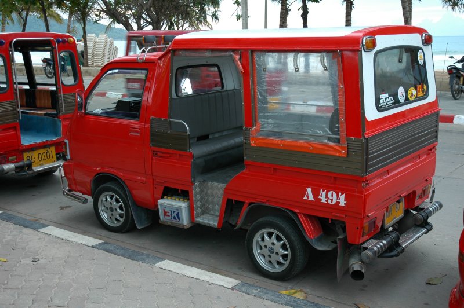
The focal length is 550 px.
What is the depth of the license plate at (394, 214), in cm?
412.3
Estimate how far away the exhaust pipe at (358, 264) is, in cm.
397.0
